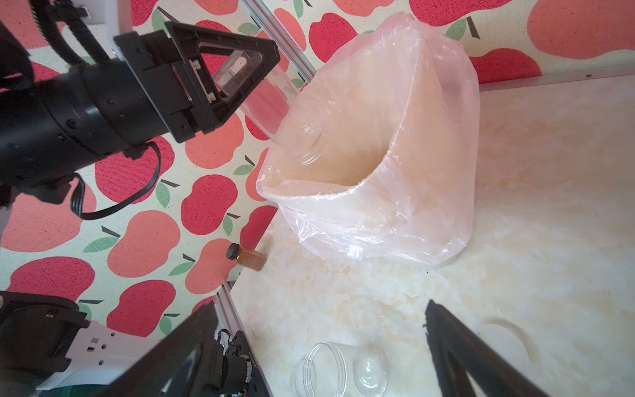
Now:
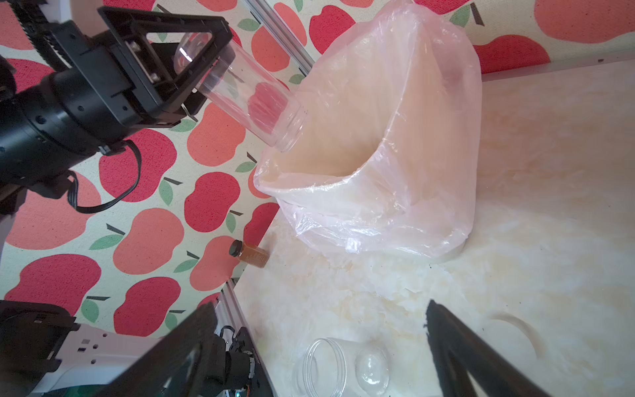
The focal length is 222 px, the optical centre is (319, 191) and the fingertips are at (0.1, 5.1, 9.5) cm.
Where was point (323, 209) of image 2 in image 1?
[327, 216]
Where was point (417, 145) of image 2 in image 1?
[419, 158]
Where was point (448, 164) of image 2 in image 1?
[448, 176]
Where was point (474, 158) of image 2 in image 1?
[472, 170]
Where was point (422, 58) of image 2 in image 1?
[424, 74]
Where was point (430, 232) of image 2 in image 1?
[431, 241]
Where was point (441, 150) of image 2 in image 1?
[441, 162]
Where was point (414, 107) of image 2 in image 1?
[417, 121]
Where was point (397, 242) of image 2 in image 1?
[397, 249]
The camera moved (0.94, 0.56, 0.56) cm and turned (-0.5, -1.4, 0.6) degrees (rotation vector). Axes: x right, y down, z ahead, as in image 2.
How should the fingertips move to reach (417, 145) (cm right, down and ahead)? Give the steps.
Same point in image 1: (419, 158)
Lens distortion: small, but non-square pixels can throw off triangulation
Estimated depth ≈ 17.8 cm
Right of the camera ≈ 7.9 cm
Down from the camera ≈ -3.4 cm
Offset = (right, down, depth) − fingertips = (7.9, -3.4, 17.8) − (0.1, 5.1, 9.5) = (7.8, -8.5, 8.3) cm
If I closed now, would that point be between the fingertips? no
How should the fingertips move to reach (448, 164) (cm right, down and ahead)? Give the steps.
Same point in image 1: (448, 176)
Lens distortion: small
Corrected for the turn = (448, 176) rotated by (0.5, 1.4, -0.6) degrees = (455, 172)
Parallax in y = 172 − 164 = 8 px, too small to triangulate
Estimated depth ≈ 19.4 cm
Right of the camera ≈ 11.3 cm
Down from the camera ≈ -2.2 cm
Offset = (right, down, depth) − fingertips = (11.3, -2.2, 19.4) − (0.1, 5.1, 9.5) = (11.2, -7.3, 9.9) cm
If I closed now, would that point be between the fingertips? no
